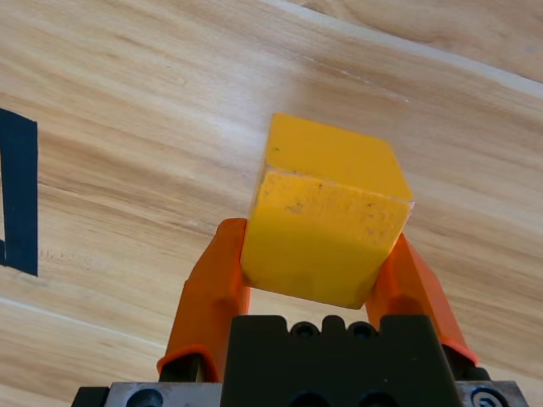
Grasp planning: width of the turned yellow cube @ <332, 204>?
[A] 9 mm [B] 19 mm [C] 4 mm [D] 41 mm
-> [D]
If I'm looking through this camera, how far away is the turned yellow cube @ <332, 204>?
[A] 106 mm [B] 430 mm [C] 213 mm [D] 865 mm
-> [A]
